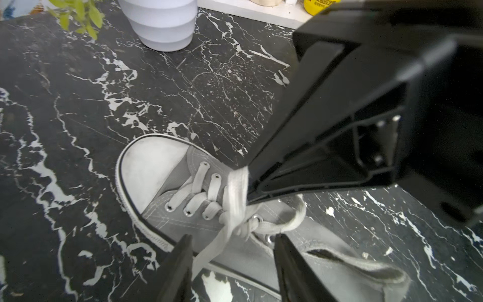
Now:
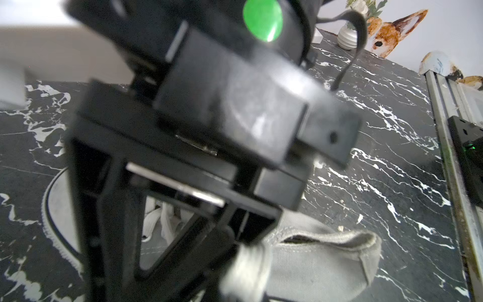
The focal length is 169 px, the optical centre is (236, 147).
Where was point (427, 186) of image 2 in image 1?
[480, 239]
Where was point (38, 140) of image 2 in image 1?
[111, 109]
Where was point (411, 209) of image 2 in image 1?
[452, 258]
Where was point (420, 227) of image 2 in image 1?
[458, 280]
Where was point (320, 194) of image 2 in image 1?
[350, 215]
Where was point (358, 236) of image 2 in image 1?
[386, 269]
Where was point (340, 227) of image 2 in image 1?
[365, 254]
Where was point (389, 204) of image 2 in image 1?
[427, 246]
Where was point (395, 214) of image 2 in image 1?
[431, 258]
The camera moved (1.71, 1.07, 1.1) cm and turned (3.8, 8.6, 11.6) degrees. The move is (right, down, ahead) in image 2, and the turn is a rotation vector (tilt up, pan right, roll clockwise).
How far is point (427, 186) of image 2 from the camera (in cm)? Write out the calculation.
Same point in image 1: (480, 239)
Lens distortion: small, but non-square pixels can throw off triangulation
Estimated depth ≈ 23.8 cm
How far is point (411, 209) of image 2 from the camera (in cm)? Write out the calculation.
Same point in image 1: (452, 258)
Lens distortion: small, but non-square pixels can throw off triangulation
Estimated depth ≈ 21.4 cm
